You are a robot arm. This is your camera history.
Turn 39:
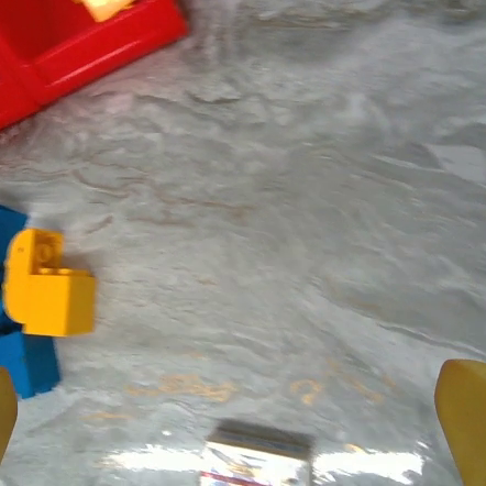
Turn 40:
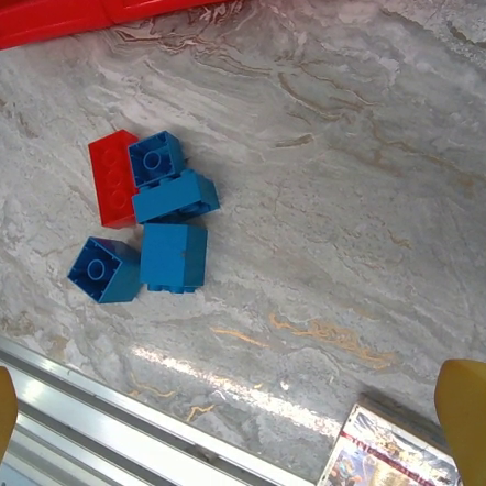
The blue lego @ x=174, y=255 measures 4.2 centimeters across.
